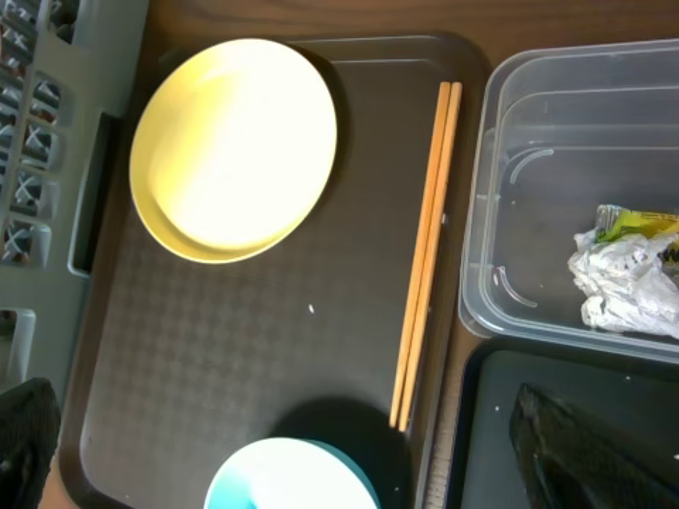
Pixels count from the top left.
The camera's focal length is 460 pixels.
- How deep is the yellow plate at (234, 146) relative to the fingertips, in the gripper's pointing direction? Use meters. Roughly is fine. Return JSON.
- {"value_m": 0.31}
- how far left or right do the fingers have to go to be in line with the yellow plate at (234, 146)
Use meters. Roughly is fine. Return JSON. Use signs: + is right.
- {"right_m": -0.04}
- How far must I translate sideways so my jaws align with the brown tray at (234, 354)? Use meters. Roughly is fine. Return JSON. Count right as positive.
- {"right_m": -0.04}
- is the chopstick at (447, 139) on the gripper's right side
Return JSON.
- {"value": true}
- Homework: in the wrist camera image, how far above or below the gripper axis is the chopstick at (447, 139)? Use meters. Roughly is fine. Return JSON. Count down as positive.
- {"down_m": -0.01}
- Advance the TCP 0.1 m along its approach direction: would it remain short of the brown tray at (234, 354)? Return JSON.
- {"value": true}
